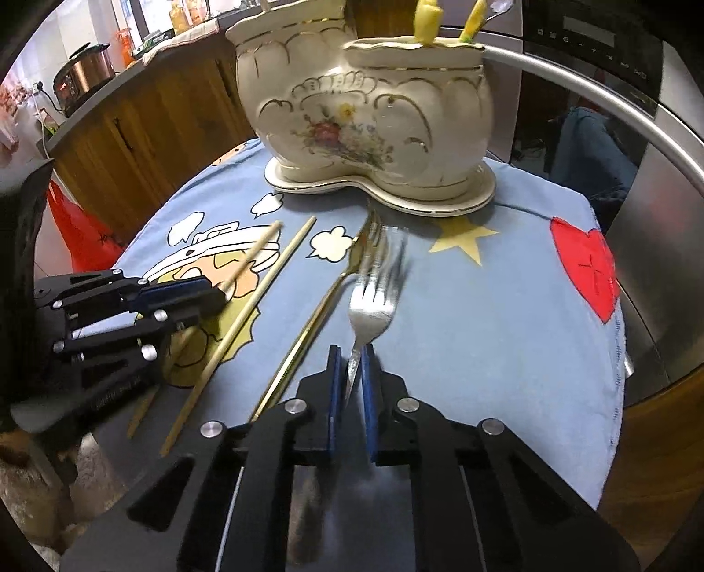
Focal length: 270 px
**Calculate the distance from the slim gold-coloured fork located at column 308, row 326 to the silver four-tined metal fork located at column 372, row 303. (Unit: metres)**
about 0.036 m

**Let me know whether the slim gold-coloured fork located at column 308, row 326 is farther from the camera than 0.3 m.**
no

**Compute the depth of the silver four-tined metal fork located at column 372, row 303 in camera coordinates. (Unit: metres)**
about 0.145 m

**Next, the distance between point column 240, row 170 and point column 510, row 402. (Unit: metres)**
about 0.306 m

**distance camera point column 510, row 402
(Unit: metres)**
about 0.103 m

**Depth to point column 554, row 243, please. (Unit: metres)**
about 0.147 m

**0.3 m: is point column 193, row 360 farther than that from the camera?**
no

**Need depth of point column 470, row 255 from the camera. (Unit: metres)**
about 0.153 m

